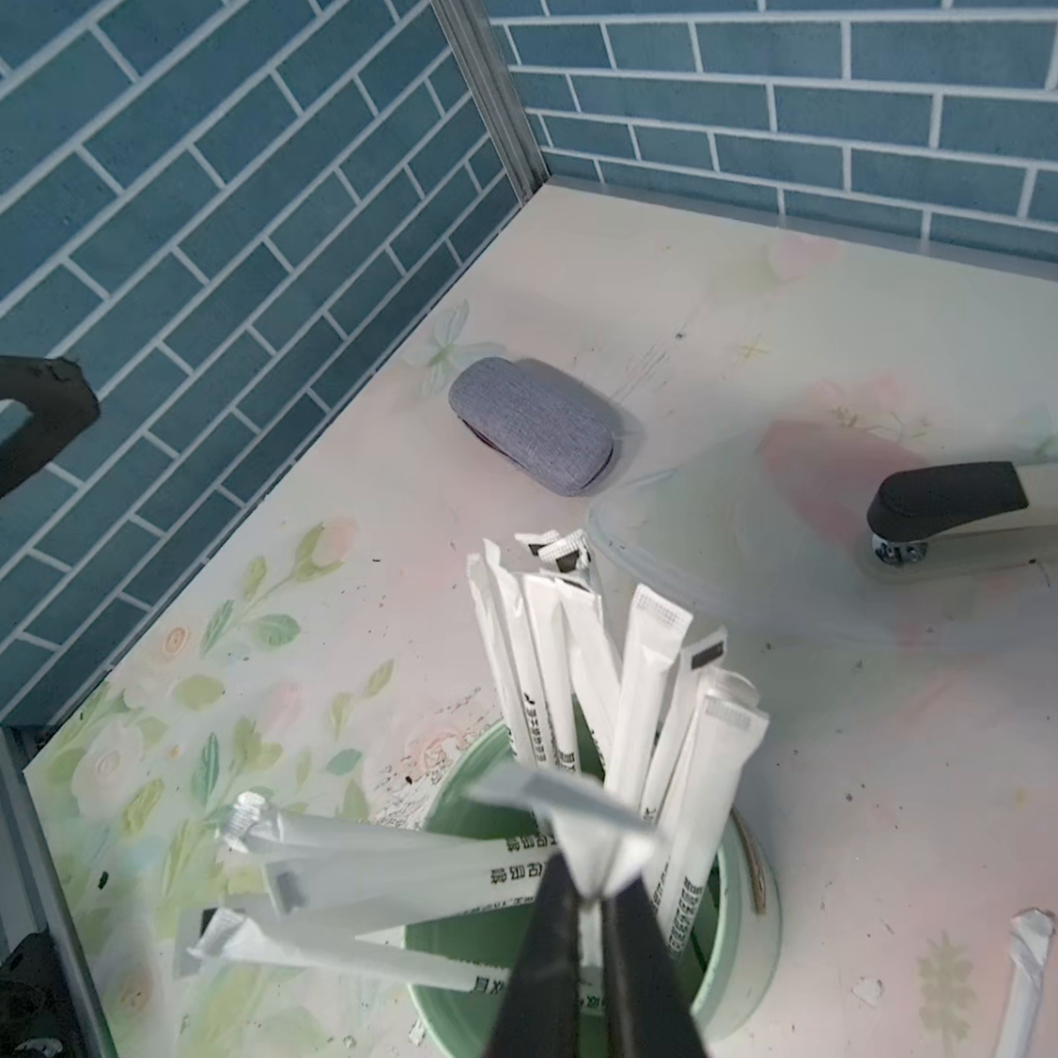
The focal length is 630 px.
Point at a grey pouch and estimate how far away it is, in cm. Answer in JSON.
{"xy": [519, 413], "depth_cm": 46.6}
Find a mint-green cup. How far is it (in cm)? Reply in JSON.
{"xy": [725, 966], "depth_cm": 18.0}
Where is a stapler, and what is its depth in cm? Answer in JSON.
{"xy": [956, 520], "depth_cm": 31.0}
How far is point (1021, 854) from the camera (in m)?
0.280
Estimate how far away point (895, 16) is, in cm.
39.8
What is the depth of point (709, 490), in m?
0.426
